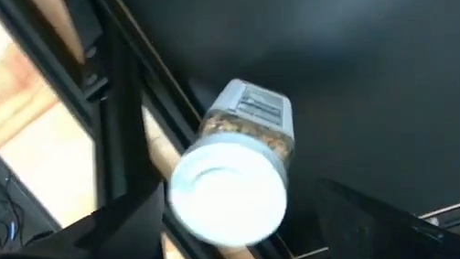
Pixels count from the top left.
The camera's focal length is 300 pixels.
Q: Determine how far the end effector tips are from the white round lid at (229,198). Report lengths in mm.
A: 6 mm
